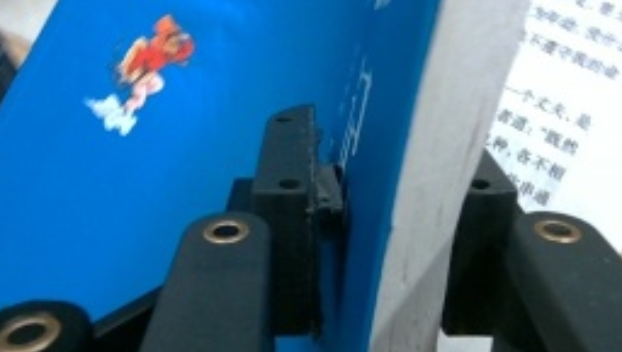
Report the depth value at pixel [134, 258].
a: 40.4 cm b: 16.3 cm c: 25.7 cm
b
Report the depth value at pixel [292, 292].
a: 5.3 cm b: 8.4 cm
b
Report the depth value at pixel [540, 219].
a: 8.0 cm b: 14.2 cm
a
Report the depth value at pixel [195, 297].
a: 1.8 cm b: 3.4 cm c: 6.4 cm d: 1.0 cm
c
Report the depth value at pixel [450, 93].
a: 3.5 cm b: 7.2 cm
b
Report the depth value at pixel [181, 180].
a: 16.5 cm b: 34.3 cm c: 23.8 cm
a
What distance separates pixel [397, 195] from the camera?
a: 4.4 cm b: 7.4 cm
b
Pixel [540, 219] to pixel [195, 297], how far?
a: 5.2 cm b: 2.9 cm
a
